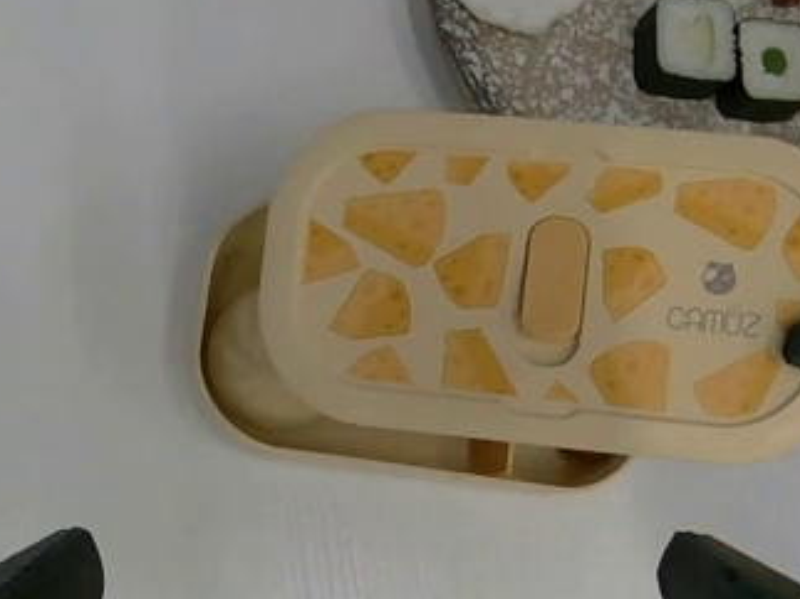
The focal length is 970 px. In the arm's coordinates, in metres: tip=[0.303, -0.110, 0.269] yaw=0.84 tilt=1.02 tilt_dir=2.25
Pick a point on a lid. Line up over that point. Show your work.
Lid: pixel (563, 285)
Going straight down, the gripper lands at: (235, 559)
Offset right in the picture ≈ 0.085 m
Offset up in the picture ≈ 0.085 m
Picture right, in the arm's axes = (cos(yaw), sin(yaw)) = (cos(0.84), sin(0.84)) = (0.667, 0.745)
Picture up, in the arm's axes = (-sin(yaw), cos(yaw)) = (-0.745, 0.667)
Move = offset right × picture right + offset up × picture up = 0.085 × (0.667, 0.745) + 0.085 × (-0.745, 0.667) = (-0.007, 0.120) m
New position = tip + move = (0.303, -0.110) + (-0.007, 0.120) = (0.296, 0.010) m
Distance to move = √((-0.007)² + 0.120²) = 0.120 m
Lined up before moving (within 0.02 m)? 0.120 ≥ 0.02, so no
